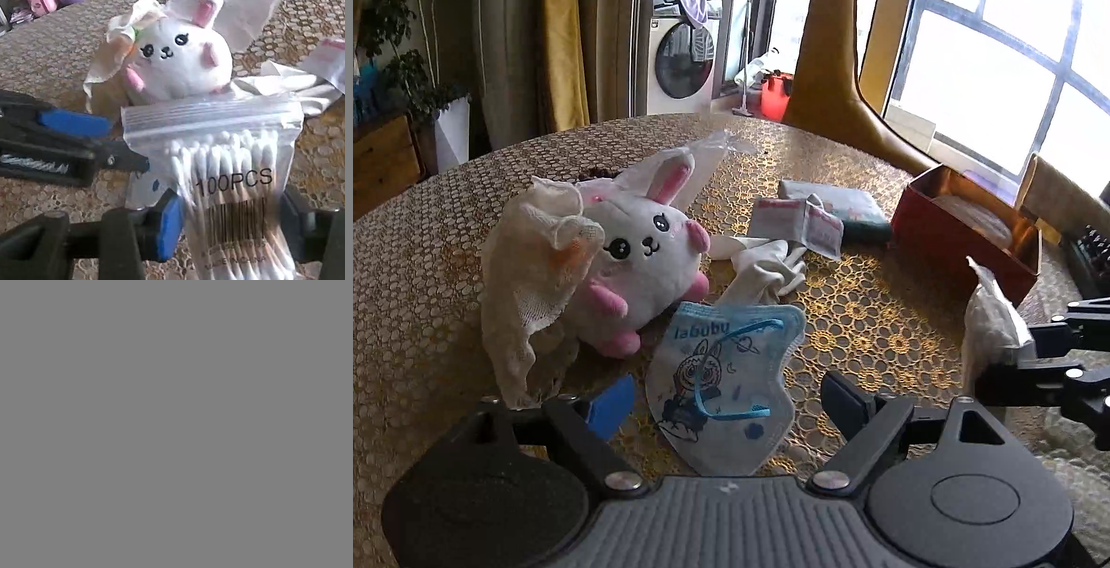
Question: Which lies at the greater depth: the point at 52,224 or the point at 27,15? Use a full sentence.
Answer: Between the point at 52,224 and the point at 27,15, the one lying at greater depth is the point at 27,15.

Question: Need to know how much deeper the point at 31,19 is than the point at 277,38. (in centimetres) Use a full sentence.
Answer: The camera's distance to the point at 31,19 is greater than its distance to the point at 277,38 by 137.0 centimetres.

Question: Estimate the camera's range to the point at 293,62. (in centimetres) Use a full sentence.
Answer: The point at 293,62 is at a depth of 38.6 centimetres.

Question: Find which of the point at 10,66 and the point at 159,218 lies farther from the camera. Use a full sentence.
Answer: Out of the point at 10,66 and the point at 159,218, the one further from the camera is the point at 10,66.

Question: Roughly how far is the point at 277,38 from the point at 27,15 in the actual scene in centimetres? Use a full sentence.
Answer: The point at 277,38 and the point at 27,15 are 174.0 centimetres apart.

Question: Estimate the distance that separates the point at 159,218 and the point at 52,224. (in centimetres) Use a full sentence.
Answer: The point at 159,218 and the point at 52,224 are 3.0 centimetres apart.

